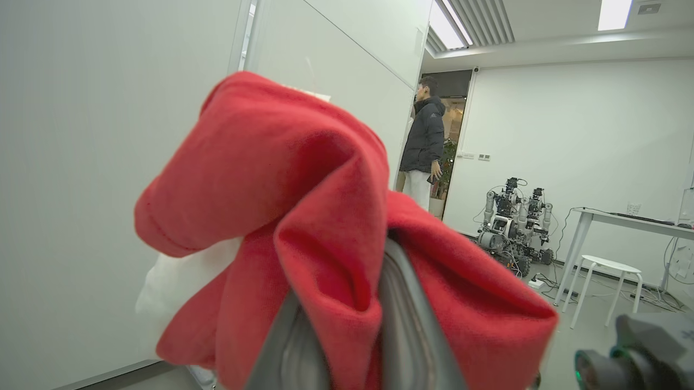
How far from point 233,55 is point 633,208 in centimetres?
409.0

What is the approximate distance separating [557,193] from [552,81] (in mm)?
1458

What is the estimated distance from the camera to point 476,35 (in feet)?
11.145

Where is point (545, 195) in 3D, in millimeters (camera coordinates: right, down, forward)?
(2487, 11, 3278)

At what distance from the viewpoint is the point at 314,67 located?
0.948 meters

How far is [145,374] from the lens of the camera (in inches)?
29.19

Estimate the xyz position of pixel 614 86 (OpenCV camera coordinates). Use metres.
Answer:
(3.169, -1.285, 2.950)

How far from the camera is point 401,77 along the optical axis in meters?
1.371

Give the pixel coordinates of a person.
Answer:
[426, 140]

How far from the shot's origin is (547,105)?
10.960 feet

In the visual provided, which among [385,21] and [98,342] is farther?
[385,21]

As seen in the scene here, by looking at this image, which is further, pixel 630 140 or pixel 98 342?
pixel 630 140

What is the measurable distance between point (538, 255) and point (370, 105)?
9.468 feet

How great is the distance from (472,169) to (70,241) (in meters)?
4.105

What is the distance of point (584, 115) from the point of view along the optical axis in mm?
3103

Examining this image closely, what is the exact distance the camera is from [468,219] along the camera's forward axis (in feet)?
12.454

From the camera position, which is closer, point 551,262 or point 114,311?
point 114,311

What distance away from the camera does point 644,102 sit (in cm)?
278.2
